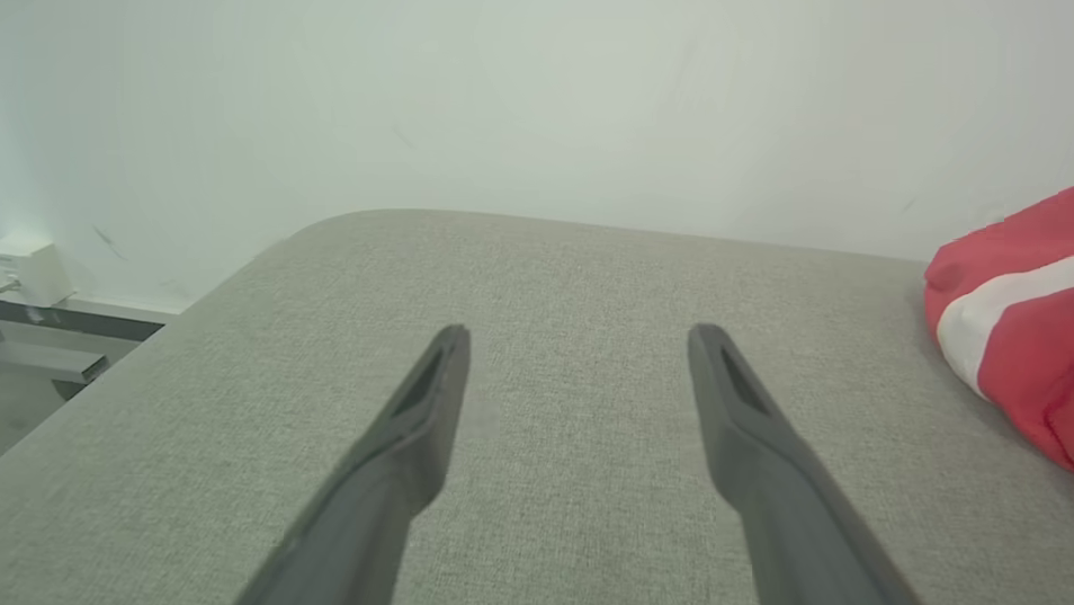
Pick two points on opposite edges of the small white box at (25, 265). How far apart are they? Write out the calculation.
Real size ≈ 11.0 cm
Endpoints: (12, 235), (43, 305)
Apparent size = √((43 − 12)² + (305 − 235)²) = 77 px
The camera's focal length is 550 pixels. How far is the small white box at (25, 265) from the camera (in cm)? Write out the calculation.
Distance from the camera = focal length × real size / apparent size = 550 × 11.0 / 77 = 78.6 cm
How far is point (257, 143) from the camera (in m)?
0.652
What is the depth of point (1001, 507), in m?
0.228
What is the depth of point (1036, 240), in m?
0.327
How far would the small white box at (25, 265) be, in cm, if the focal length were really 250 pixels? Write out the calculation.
Distance from the camera = focal length × real size / apparent size = 250 × 11.0 / 77 = 35.7 cm
